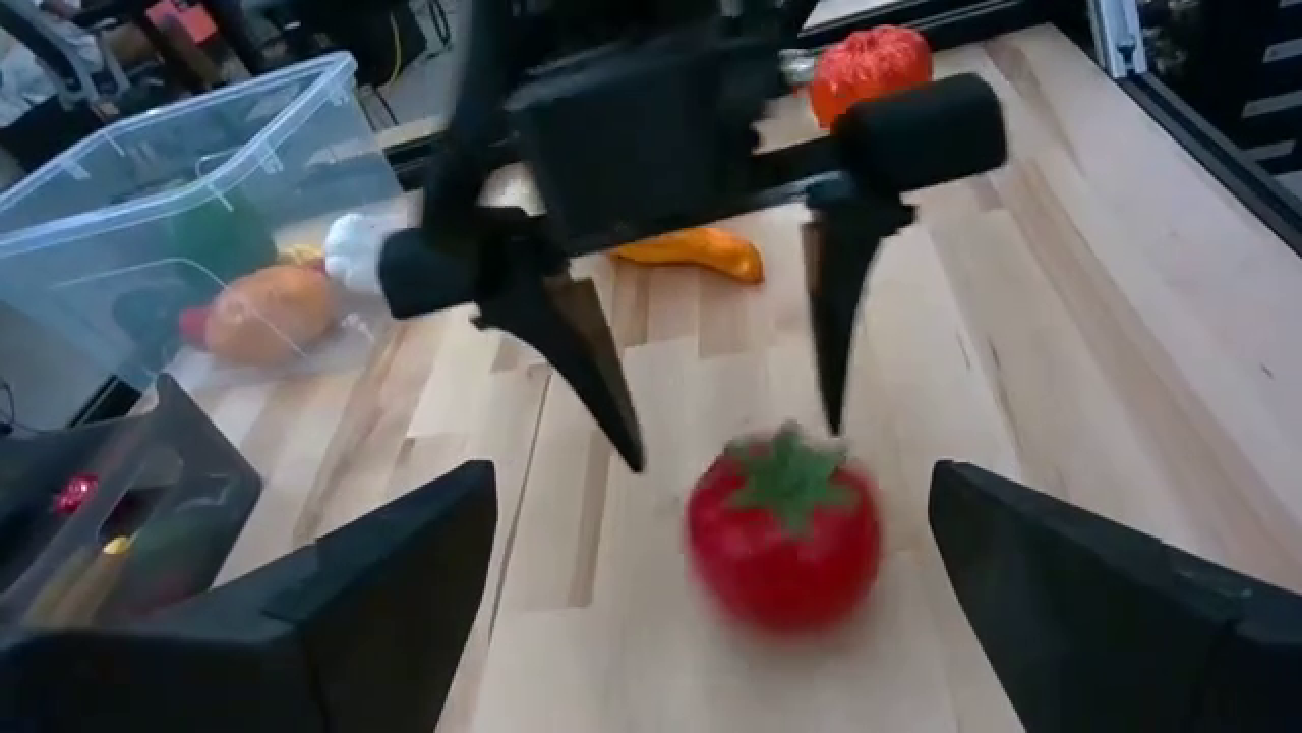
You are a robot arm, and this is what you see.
> need width of the tomato at (x=784, y=536)
Tell me briefly.
Around 65 mm across.
> What's the yellow-orange round fruit at (x=273, y=308)'s width? Tell me briefly.
About 77 mm, judging by the image.
> Quick check: how far is the tomato at (x=784, y=536) from the yellow-orange round fruit at (x=273, y=308)? Tell me briefly.
Somewhere around 362 mm.
> depth from camera for the yellow-orange round fruit at (x=273, y=308)
Tell me briefly.
Estimated at 413 mm.
